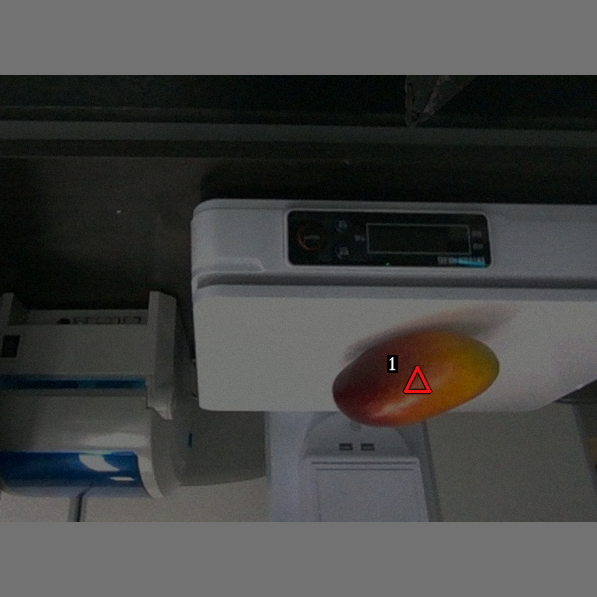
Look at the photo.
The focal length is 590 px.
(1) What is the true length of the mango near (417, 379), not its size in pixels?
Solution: About 4.4 inches.
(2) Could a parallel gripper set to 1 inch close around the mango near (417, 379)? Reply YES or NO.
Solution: NO
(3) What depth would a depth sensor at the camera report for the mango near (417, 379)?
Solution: The mango near (417, 379) sits about 14.8 inches away.
